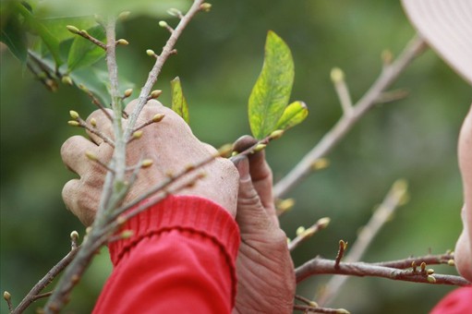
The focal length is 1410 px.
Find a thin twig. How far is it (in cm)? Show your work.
Position in the image: (370, 271)
Edges: (298, 267), (468, 282)
Size in pixels = √((468 − 298)² + (282 − 267)²) = 171 px
True size ≈ 11.8 cm
Distance from the camera = focal length × true size ÷ size in pixels = 1410 × 11.8 ÷ 171 = 97.3 cm
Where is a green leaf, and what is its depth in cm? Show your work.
Position in the image: (271, 87)
Edges: (260, 138), (282, 40)
Size in pixels = √((282 − 260)² + (138 − 40)²) = 100 px
True size ≈ 7.1 cm
Distance from the camera = focal length × true size ÷ size in pixels = 1410 × 7.1 ÷ 100 = 100.1 cm
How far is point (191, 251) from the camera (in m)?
0.858
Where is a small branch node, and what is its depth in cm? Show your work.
Position in the image: (86, 36)
Edges: (66, 25), (106, 47)
Size in pixels = √((106 − 66)² + (47 − 25)²) = 46 px
True size ≈ 3.0 cm
Distance from the camera = focal length × true size ÷ size in pixels = 1410 × 3.0 ÷ 46 = 92.0 cm
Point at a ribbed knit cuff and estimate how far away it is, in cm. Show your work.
Position in the image: (182, 222)
Edges: (121, 228), (234, 221)
Size in pixels = √((234 − 121)² + (228 − 221)²) = 113 px
True size ≈ 7.0 cm
Distance from the camera = focal length × true size ÷ size in pixels = 1410 × 7.0 ÷ 113 = 87.3 cm
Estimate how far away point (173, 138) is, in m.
0.930
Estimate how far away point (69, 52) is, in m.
1.023
